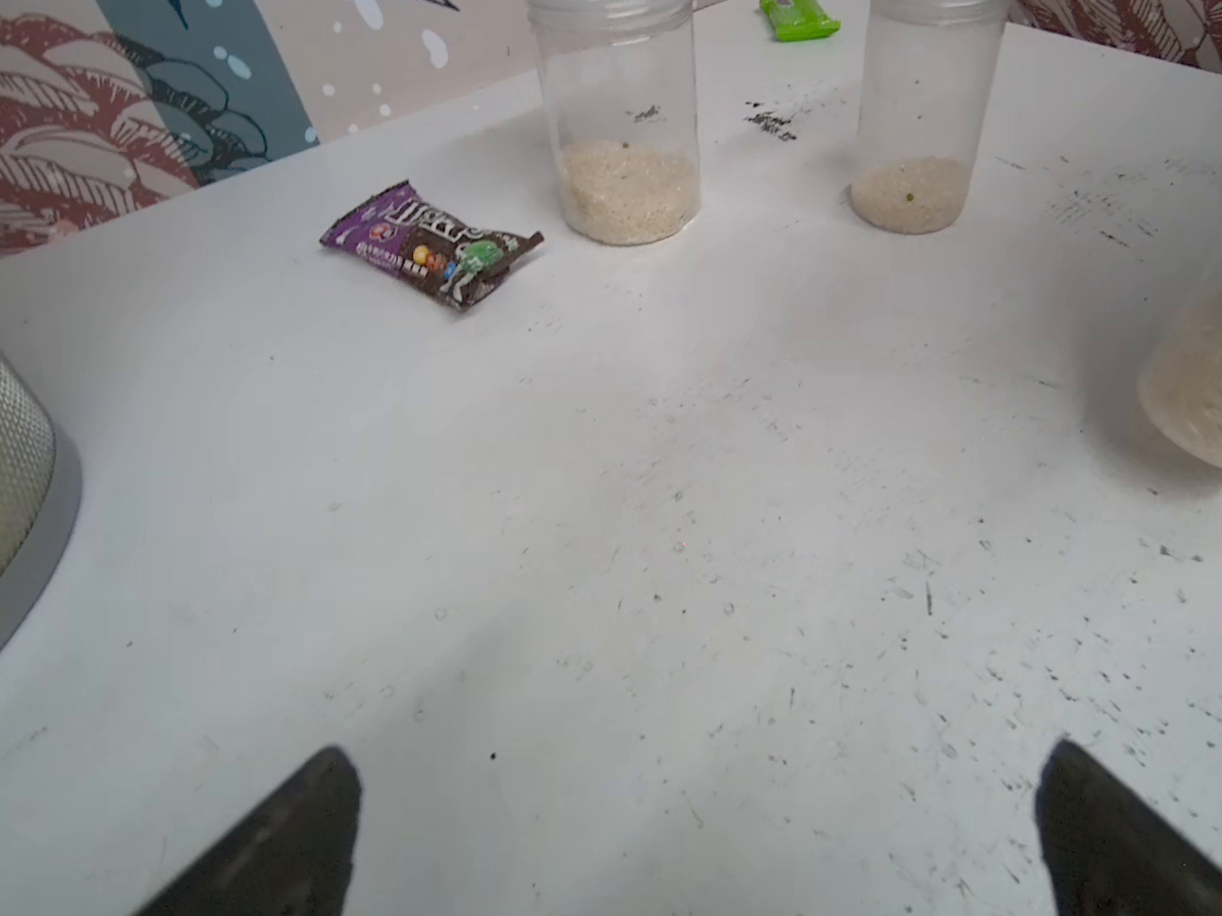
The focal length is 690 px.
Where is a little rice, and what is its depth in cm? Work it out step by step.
Pixel: (626, 192)
Edge pixels: (561, 192), (698, 192)
Span in pixels = 698 - 561 = 137 px
Actual span ≈ 7.6 cm
Depth = focal length · actual span / span in pixels = 690 · 7.6 / 137 = 38.3 cm
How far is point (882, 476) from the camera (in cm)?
26.8
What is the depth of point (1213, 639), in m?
0.22
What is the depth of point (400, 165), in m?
0.47
